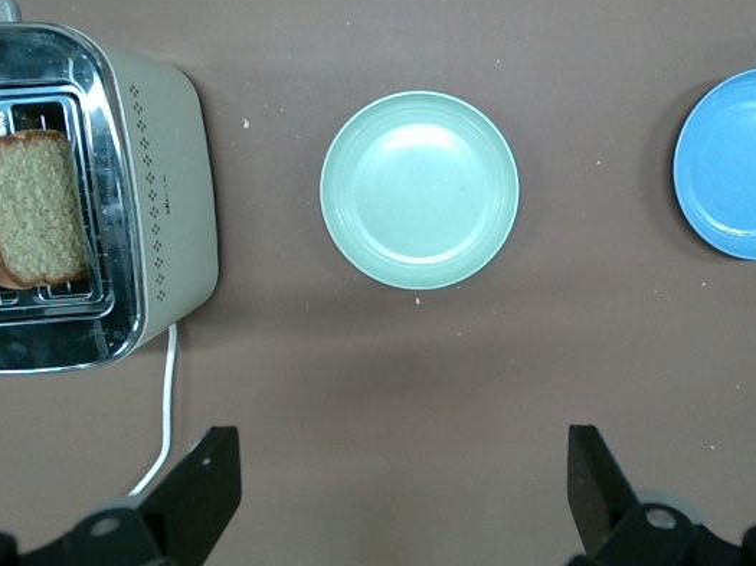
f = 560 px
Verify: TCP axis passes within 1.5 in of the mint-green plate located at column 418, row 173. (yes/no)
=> no
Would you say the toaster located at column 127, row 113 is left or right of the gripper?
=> Left, as far as I can tell.
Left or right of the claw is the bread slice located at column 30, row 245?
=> It's left for the bread slice located at column 30, row 245.
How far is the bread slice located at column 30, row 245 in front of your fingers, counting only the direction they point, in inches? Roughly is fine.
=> I'd say 8 in.
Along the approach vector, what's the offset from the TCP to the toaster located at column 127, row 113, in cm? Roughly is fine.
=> Approximately 25 cm.
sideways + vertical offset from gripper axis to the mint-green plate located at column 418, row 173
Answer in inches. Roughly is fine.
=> It's 1 in left and 3 in up.
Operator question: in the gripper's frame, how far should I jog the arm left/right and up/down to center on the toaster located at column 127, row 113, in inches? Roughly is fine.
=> It's 9 in left and 5 in up in the gripper's frame.
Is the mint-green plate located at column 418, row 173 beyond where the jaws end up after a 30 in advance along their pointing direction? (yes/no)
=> no
